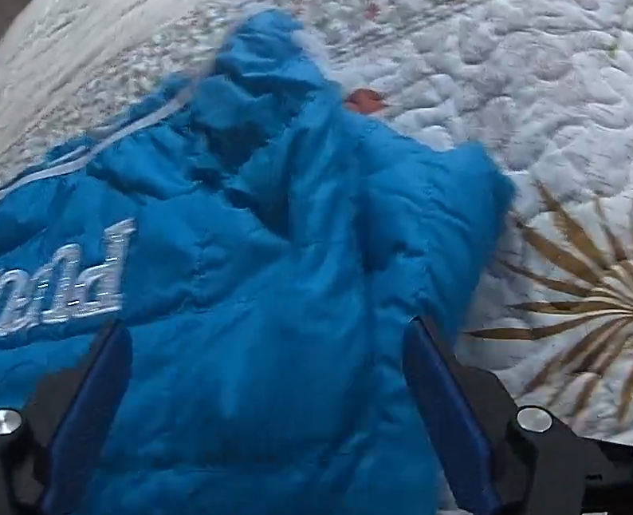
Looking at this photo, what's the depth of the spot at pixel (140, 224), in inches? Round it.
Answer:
~9 in
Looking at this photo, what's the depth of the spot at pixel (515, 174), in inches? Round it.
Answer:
~8 in
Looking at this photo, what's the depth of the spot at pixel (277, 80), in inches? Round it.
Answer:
~8 in
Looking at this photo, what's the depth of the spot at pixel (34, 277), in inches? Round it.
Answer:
~10 in
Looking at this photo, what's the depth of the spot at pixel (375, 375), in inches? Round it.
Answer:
~6 in
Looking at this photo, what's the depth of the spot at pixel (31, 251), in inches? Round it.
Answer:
~11 in
